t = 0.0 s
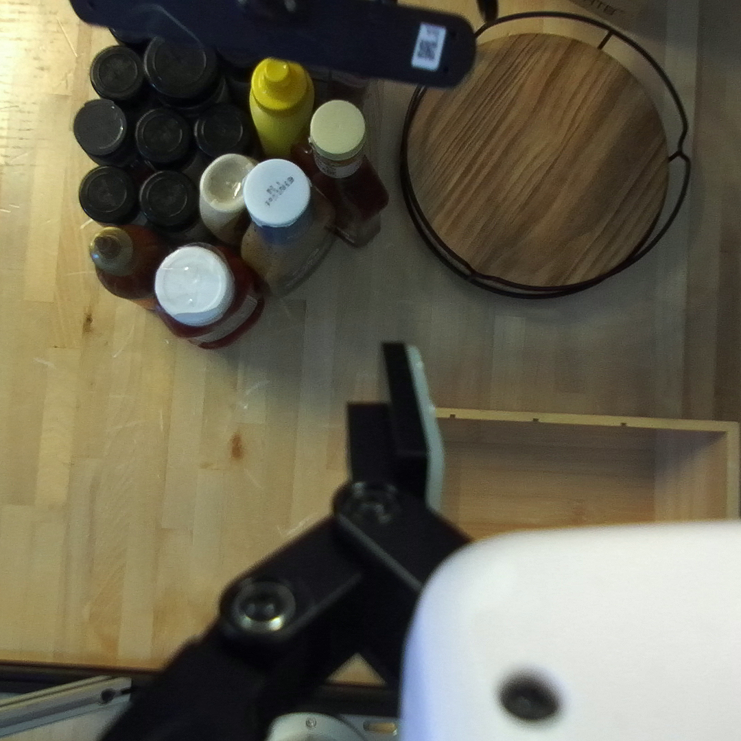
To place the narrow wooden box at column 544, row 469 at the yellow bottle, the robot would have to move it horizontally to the left in the image.
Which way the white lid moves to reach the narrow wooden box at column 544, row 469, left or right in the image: right.
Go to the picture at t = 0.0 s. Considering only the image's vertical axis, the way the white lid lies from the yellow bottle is down.
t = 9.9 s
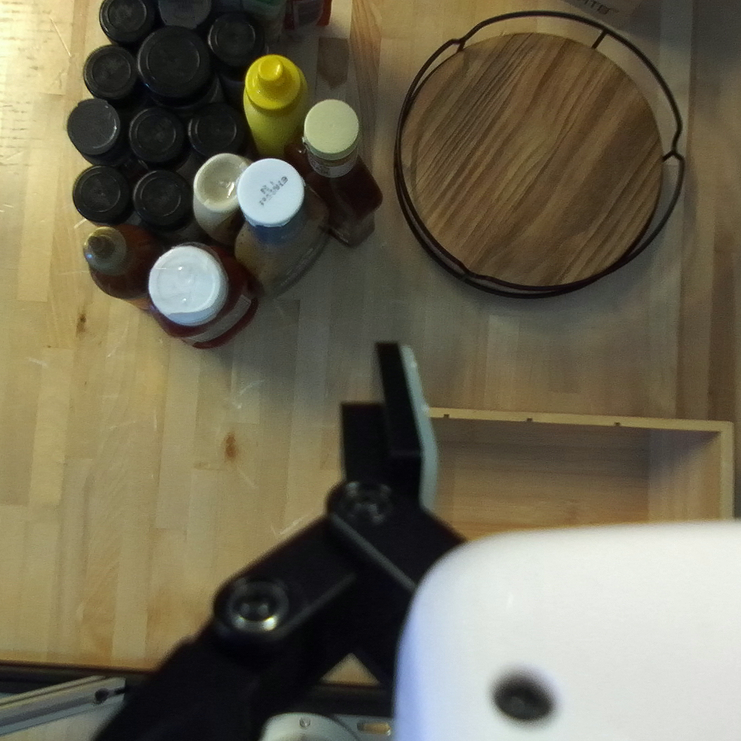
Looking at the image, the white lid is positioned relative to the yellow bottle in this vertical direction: down.
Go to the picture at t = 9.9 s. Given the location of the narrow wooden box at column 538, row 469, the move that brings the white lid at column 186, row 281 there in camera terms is 282 millimeters to the right, 150 millimeters down and 134 millimeters forward.
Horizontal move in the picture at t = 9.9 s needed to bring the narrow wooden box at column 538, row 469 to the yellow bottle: left.
